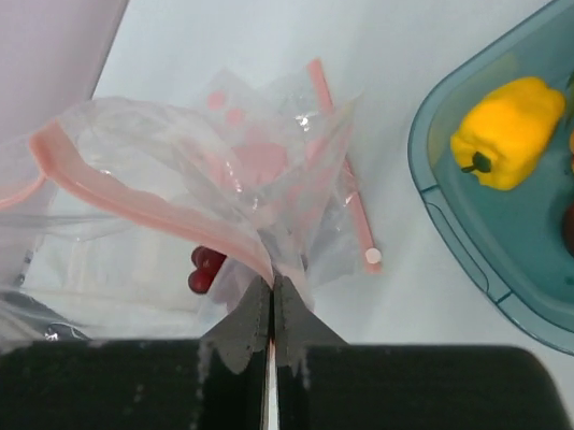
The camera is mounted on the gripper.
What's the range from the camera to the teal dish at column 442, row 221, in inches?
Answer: Close to 13.7 in.
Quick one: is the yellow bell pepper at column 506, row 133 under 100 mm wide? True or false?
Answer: True.
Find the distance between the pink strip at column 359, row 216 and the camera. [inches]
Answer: I'd estimate 17.4 in.
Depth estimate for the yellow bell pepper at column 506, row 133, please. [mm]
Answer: It's roughly 322 mm from the lens.
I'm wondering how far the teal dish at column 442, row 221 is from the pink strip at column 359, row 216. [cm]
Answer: approx 10.6 cm
